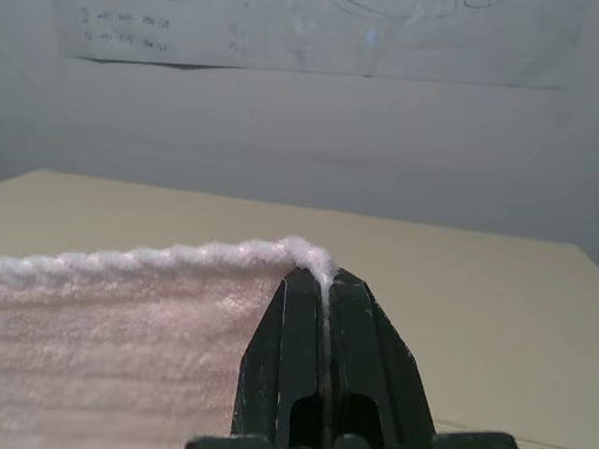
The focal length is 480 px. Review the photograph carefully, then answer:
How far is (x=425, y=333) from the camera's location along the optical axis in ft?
1.87

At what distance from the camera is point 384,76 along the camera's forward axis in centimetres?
128.4

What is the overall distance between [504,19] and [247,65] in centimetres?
66.6

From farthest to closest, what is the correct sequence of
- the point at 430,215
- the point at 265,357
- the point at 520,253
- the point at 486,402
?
the point at 430,215 → the point at 520,253 → the point at 486,402 → the point at 265,357

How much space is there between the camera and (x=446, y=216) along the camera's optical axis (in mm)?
1342

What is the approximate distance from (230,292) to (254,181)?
1.30 m

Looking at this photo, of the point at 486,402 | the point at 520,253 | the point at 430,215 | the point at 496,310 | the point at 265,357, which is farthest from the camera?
the point at 430,215

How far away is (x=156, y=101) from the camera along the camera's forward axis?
1.44 metres

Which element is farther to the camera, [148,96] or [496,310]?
[148,96]

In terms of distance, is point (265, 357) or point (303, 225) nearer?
point (265, 357)

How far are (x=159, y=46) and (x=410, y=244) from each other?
97.8 centimetres

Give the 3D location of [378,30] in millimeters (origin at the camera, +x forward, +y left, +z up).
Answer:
(1259, -202, 502)

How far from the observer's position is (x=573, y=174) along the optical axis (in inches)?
49.35

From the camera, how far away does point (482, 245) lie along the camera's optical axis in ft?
3.00

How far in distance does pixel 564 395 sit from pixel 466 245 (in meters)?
0.44

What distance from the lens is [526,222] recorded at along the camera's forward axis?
1.31 meters

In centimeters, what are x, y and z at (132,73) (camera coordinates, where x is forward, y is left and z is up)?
(143.1, 50.8, 46.0)

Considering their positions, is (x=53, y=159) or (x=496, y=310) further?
(x=53, y=159)

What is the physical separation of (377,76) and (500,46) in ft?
1.00

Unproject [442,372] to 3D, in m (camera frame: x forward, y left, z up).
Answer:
(0.495, -0.146, -0.153)

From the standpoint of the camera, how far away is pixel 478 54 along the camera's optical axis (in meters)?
1.23

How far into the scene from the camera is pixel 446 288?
70.4cm

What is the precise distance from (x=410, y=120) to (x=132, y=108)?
834 millimetres
